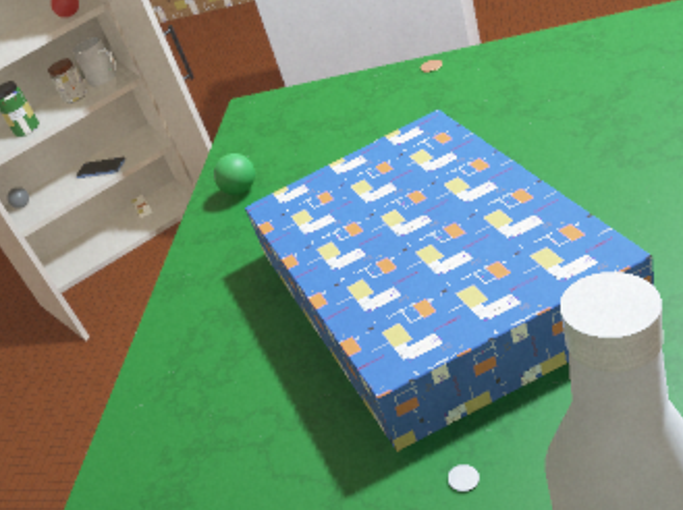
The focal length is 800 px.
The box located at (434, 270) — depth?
57.6 centimeters

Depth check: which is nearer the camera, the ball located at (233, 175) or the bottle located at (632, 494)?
The bottle

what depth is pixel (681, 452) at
30.9 centimeters

